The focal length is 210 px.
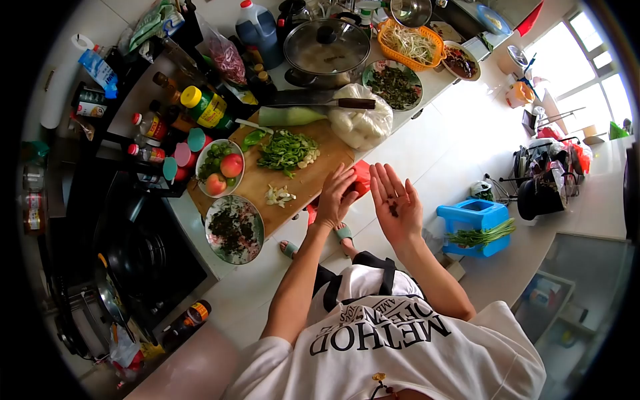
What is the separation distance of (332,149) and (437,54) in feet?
1.793

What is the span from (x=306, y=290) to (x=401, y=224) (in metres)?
0.232

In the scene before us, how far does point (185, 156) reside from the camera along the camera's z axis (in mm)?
539

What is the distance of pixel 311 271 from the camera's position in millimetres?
415

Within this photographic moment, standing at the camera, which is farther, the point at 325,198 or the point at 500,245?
the point at 500,245

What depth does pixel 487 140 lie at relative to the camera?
1.453m

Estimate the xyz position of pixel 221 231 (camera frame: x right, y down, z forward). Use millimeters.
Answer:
(-319, 111, 550)

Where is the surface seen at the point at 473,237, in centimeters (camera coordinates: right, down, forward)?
(82.5, 24.6, 92.7)

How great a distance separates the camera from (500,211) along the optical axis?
945mm

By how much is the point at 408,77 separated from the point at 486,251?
3.543 feet

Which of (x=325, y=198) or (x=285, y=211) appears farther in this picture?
(x=285, y=211)

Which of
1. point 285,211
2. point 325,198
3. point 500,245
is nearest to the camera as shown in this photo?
point 325,198

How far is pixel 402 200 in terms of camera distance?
14.62 inches

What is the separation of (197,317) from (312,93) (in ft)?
5.919

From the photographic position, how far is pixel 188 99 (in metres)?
0.372

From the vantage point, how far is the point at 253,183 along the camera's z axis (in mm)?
572

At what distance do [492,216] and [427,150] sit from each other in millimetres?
754

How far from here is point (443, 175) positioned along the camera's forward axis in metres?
1.450

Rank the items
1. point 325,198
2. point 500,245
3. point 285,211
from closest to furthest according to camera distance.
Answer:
point 325,198, point 285,211, point 500,245

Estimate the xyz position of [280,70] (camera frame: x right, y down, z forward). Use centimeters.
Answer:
(-16.6, -43.3, 60.7)

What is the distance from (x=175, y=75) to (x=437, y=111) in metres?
1.842

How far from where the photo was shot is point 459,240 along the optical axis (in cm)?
101.2
